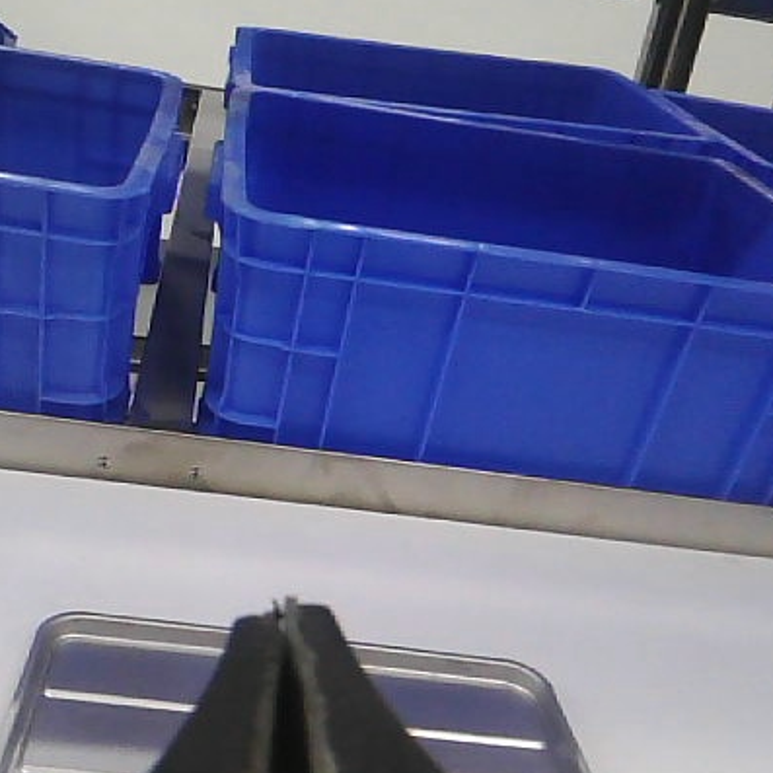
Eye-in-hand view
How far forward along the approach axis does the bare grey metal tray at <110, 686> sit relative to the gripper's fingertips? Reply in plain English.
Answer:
The along-axis distance from the fingertips to the bare grey metal tray at <110, 686> works out to 10 inches.
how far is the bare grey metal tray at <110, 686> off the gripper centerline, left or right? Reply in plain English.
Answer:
Measured sideways from the fingers, the position of the bare grey metal tray at <110, 686> is 3 inches left.
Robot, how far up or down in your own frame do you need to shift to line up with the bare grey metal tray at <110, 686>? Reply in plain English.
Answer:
In tool coordinates, the vertical delta from the gripper's pointing axis to the bare grey metal tray at <110, 686> is 7 inches down.
